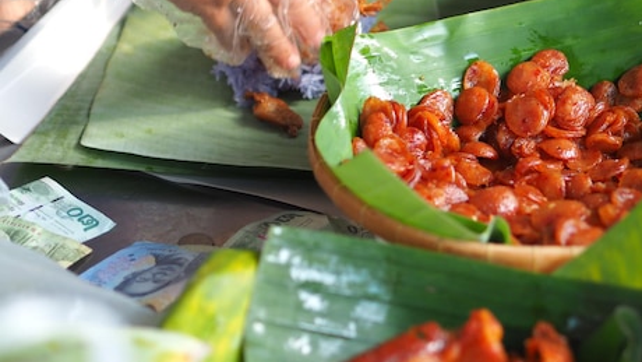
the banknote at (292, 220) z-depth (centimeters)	87.8
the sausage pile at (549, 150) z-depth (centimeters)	82.4
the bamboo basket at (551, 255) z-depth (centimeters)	70.4
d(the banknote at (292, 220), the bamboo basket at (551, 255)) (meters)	0.228
